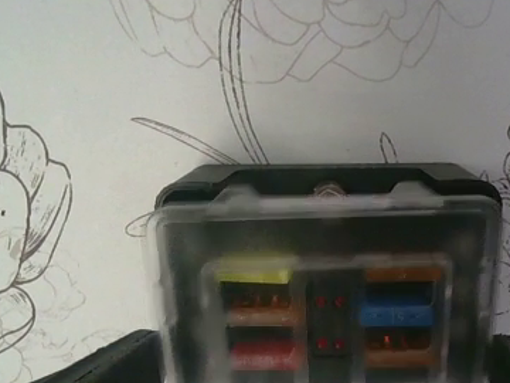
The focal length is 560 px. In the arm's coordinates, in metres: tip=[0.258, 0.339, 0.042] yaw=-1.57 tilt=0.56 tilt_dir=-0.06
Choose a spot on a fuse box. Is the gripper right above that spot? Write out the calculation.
Fuse box: at (325, 294)
Going straight down, the gripper lands at: (310, 344)
Error right in the image ≈ 0.004 m
Error up in the image ≈ 0.015 m
Image right, in the arm's axes = (cos(yaw), sin(yaw)) = (cos(-1.57), sin(-1.57)) = (0.001, -1.000)
Image up, in the arm's axes = (-sin(yaw), cos(yaw)) = (1.000, 0.001)
Move = error right * image right + error up * image up = 0.004 * (0.001, -1.000) + 0.015 * (1.000, 0.001) = (0.015, -0.004) m
Goal = tip + move = (0.258, 0.339) + (0.015, -0.004) = (0.273, 0.335) m
Length of the move = sqrt(0.015^2 + (-0.004)^2) = 0.016 m
Lined up (within 0.02 m)? 0.016 < 0.02, so yes
